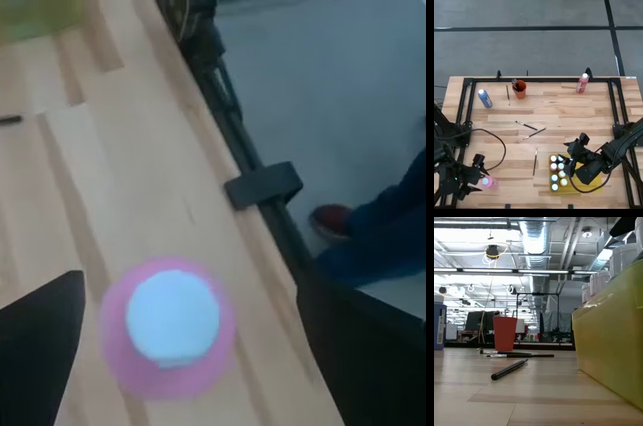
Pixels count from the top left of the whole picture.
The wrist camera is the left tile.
How far vertically does the pink paint bottle @ (170, 320) sit from the gripper's forward line, in the gripper's own frame?
Answer: 0.4 inches down
Relative to the gripper, how far over to the left or right is the pink paint bottle @ (170, 320)?
Answer: 0.3 inches to the left
